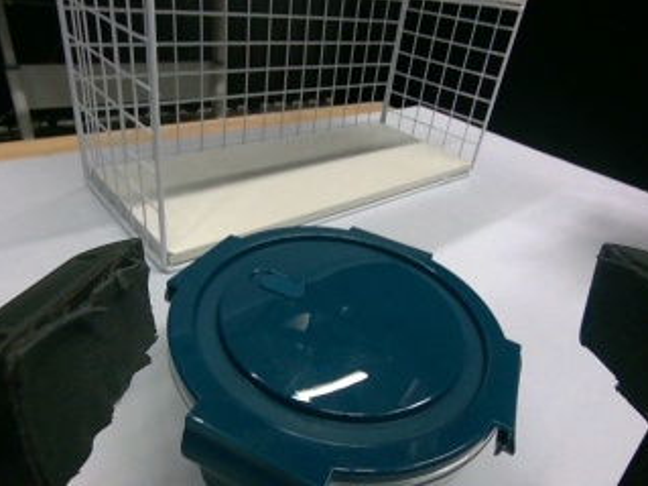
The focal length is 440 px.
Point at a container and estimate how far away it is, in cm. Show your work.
Position in the image: (352, 334)
Opposite edges: (171, 355), (521, 355)
Size in the image = 521 − 171 = 350 px
True size ≈ 14.1 cm
Distance = focal length × true size ÷ size in the image = 440 × 14.1 ÷ 350 = 17.7 cm
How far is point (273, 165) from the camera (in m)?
0.453
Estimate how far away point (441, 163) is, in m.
0.526
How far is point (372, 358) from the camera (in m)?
0.170
